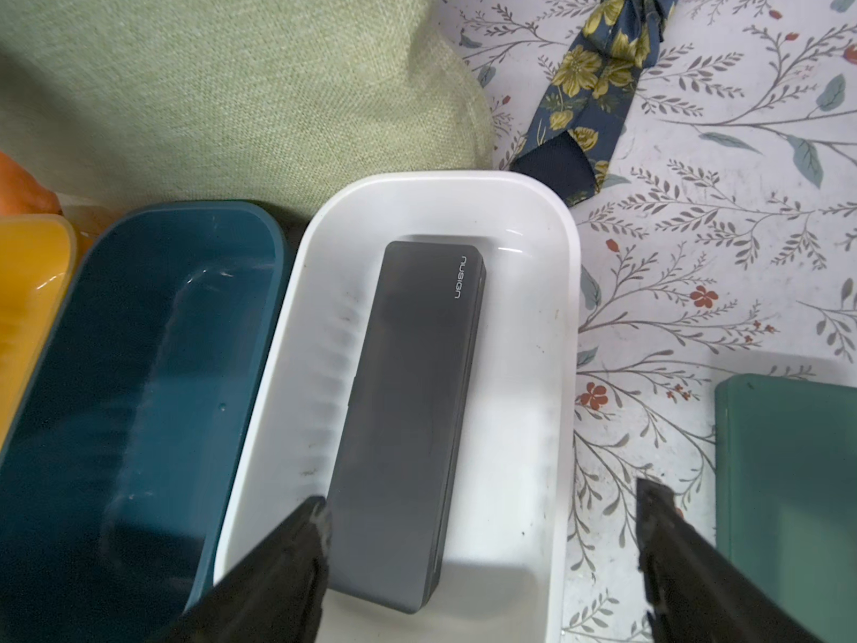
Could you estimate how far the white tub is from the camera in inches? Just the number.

7.9

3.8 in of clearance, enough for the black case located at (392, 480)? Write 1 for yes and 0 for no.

1

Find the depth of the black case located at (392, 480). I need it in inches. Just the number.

8.1

